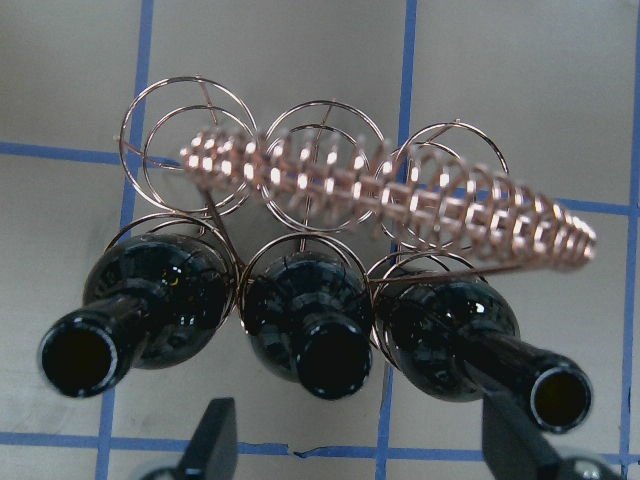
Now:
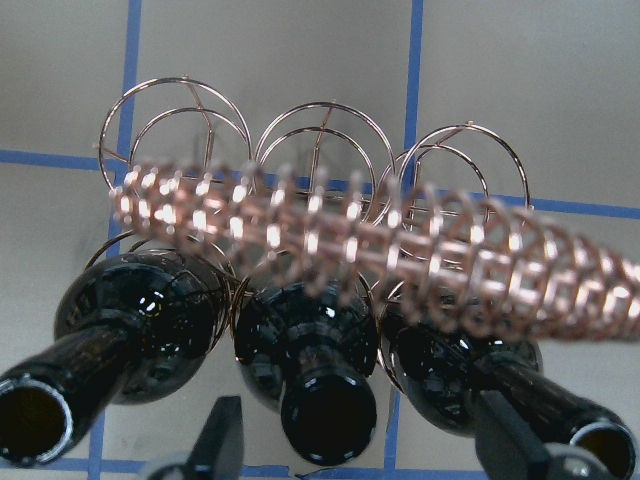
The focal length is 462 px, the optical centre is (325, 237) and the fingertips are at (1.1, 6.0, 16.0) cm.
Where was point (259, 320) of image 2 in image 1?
[266, 294]
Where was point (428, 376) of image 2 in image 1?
[418, 347]
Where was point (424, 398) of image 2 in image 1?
[415, 367]
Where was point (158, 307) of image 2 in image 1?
[176, 280]
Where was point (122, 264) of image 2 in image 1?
[141, 243]
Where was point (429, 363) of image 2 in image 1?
[418, 334]
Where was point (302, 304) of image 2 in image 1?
[305, 279]
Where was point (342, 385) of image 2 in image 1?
[343, 331]
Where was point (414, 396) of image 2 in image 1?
[406, 367]
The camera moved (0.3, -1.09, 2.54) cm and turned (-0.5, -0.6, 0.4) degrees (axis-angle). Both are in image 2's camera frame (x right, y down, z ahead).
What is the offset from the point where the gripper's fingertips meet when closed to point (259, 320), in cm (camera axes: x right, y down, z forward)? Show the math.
Match in image 1: (266, 294)
Lens distortion: small
Corrected for the turn = (266, 294) rotated by (0.5, 0.6, -0.4) degrees = (271, 290)
Shift in y = 290 − 320 = -30 px
Pixels from centre = 290 − 237 = 53 px
Depth = (focal length × move down − pixels from centre × move ahead) ÷ shift = (462 × (-1.09) − 53 × 2.54) ÷ (-30) = (-503.58 − 134.62) ÷ (-30) = -638.2 ÷ (-30) = 21.3 cm
Right of the camera = (x − centre x) × depth ÷ focal length = (259 − 325) × 21.3 ÷ 462 = -3.0 cm
Down from the camera = (y − centre y) × depth ÷ focal length = (320 − 237) × 21.3 ÷ 462 = 3.8 cm
From the fingertips = (right, down, depth) − fingertips = (-3.0, 3.8, 21.3) − (1.1, 6.0, 16.0) = (-4.1, -2.2, 5.3) cm
Between the fingers? no
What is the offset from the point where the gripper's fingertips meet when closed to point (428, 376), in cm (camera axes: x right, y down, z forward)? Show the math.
Match in image 1: (418, 347)
Lens distortion: small
Corrected for the turn = (418, 347) rotated by (0.5, 0.6, -0.4) degrees = (424, 342)
Shift in y = 342 − 376 = -34 px
Pixels from centre = 342 − 237 = 105 px
Depth = (focal length × move down − pixels from centre × move ahead) ÷ shift = (462 × (-1.09) − 105 × 2.54) ÷ (-34) = (-503.58 − 266.7) ÷ (-34) = -770.28 ÷ (-34) = 22.7 cm
Right of the camera = (x − centre x) × depth ÷ focal length = (428 − 325) × 22.7 ÷ 462 = 5.1 cm
Down from the camera = (y − centre y) × depth ÷ focal length = (376 − 237) × 22.7 ÷ 462 = 6.8 cm
From the fingertips = (right, down, depth) − fingertips = (5.1, 6.8, 22.7) − (1.1, 6.0, 16.0) = (4.0, 0.8, 6.7) cm
Between the fingers? no
